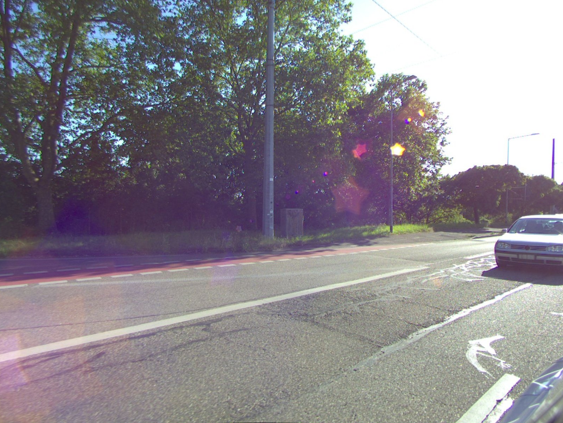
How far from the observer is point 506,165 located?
3247 centimetres

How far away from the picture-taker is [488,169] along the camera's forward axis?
107 ft

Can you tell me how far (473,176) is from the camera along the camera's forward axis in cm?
3312

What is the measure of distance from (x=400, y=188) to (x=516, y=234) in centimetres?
1575

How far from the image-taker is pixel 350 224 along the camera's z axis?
24.5 meters

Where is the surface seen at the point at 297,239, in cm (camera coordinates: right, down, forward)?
(73, 121, 1608)

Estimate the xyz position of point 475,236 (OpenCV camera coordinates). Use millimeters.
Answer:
(11192, 1389, 20925)

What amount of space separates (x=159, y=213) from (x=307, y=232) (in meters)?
9.58

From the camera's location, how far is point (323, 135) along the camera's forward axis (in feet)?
53.0

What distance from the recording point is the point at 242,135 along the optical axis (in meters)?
21.3

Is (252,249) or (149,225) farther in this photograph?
(149,225)

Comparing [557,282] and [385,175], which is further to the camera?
[385,175]

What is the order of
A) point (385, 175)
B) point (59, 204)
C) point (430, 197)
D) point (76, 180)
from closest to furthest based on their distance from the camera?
point (76, 180) → point (59, 204) → point (385, 175) → point (430, 197)

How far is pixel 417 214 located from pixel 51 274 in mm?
33717

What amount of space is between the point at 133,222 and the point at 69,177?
16.6ft

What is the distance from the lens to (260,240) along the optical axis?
15.1 metres

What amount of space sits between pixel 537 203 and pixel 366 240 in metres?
43.3

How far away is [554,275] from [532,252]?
36.5 inches

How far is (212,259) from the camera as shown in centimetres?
1061

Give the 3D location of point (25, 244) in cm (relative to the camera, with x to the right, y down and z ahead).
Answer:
(-919, 114, 1206)

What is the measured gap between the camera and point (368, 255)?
12088mm

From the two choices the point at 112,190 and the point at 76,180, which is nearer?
the point at 76,180

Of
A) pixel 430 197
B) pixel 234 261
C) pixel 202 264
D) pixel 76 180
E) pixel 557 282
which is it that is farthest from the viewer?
pixel 430 197
